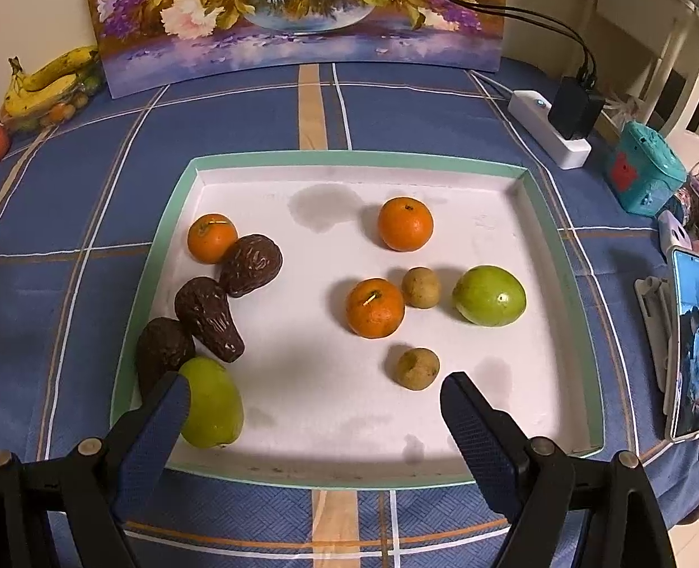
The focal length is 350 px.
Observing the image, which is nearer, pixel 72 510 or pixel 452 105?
pixel 72 510

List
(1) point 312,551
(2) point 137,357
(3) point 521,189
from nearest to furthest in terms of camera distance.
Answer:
(1) point 312,551
(2) point 137,357
(3) point 521,189

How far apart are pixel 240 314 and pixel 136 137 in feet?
0.890

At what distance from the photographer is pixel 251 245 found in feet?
0.680

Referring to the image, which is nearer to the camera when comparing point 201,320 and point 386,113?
point 201,320

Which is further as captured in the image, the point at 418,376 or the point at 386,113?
the point at 386,113

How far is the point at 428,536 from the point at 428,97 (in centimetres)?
41.7

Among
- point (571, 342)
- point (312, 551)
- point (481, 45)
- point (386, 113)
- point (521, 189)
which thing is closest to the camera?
point (312, 551)

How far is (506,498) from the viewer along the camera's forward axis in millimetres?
65

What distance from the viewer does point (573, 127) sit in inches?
11.11

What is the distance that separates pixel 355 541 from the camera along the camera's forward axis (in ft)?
0.494

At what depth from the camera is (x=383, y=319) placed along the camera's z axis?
0.625ft

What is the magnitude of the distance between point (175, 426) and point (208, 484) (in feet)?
0.345

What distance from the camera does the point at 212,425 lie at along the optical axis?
15.2 centimetres

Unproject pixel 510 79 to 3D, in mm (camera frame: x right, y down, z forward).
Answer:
(254, -307, 416)

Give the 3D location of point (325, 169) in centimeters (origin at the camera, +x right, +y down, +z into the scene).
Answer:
(-1.8, -9.3, 26.8)

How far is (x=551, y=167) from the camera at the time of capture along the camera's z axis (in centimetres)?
31.5

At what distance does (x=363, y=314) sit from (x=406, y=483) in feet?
0.313

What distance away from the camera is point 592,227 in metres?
0.272

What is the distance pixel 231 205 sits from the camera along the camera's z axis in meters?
0.261

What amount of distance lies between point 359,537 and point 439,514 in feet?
0.153

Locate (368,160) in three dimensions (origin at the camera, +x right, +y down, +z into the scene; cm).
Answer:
(1.7, -9.8, 26.2)
